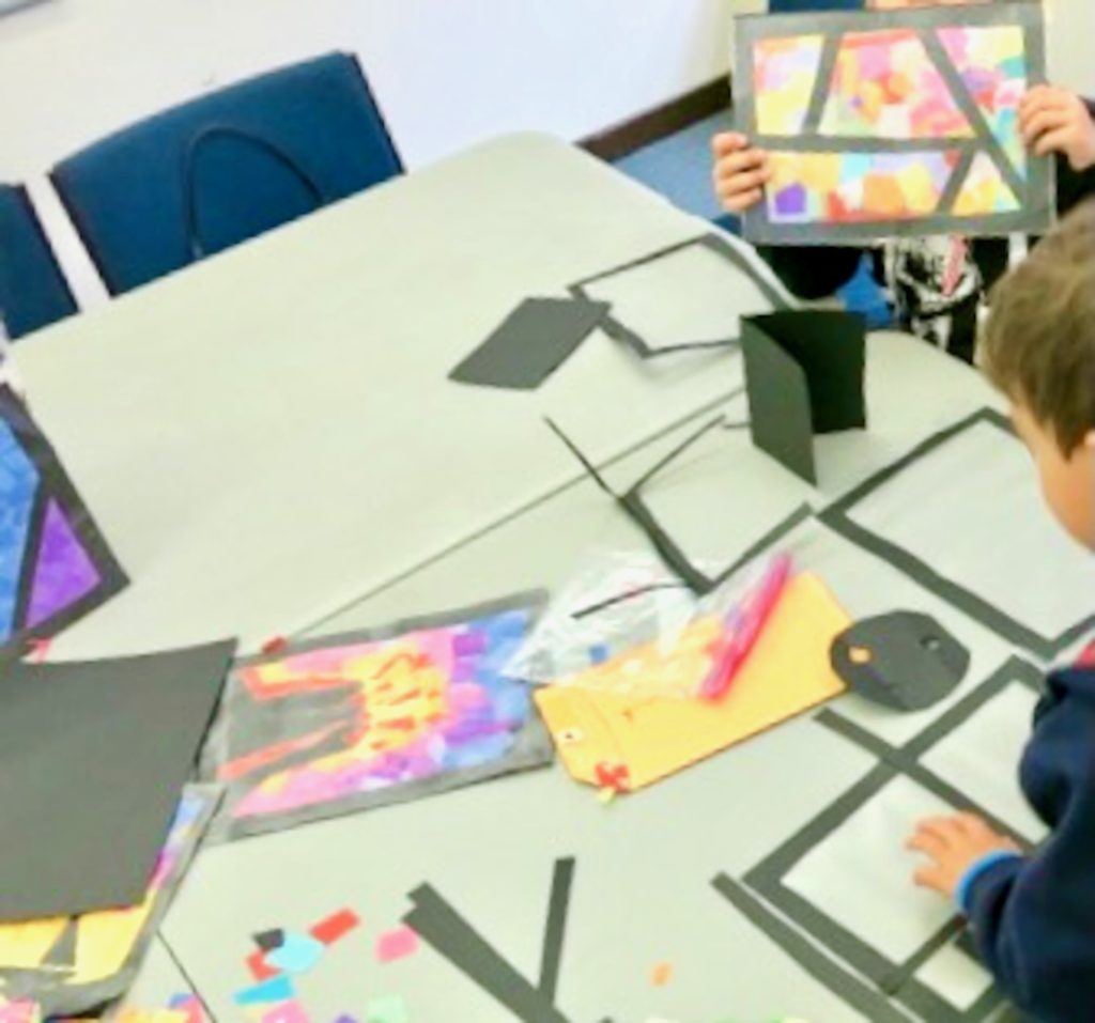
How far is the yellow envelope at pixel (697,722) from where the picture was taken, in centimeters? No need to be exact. 194
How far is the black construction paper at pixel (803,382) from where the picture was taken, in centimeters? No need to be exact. 210
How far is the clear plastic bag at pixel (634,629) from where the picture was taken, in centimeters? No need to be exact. 204
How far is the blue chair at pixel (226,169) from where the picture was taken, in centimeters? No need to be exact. 283
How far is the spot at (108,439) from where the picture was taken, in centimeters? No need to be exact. 238
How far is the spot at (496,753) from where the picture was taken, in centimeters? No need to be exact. 195
